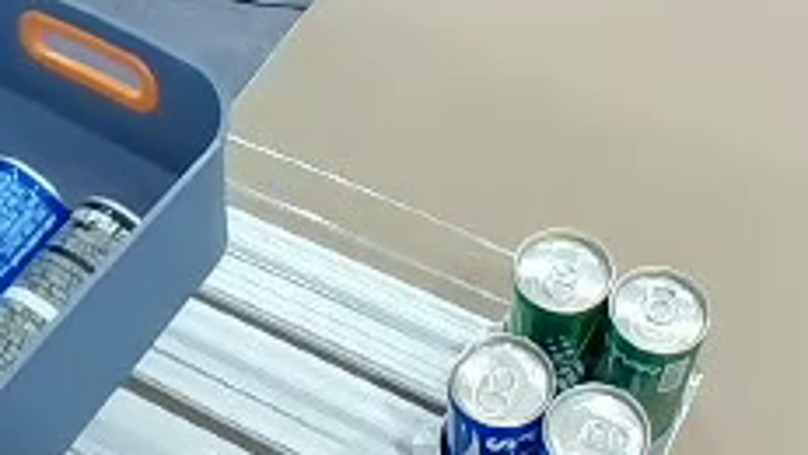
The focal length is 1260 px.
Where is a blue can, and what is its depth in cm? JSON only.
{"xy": [501, 386], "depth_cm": 59.5}
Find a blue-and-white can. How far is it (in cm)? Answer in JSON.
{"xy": [592, 425], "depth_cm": 57.8}
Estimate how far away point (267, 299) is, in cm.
79.9
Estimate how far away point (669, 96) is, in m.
0.838
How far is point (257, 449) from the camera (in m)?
0.755
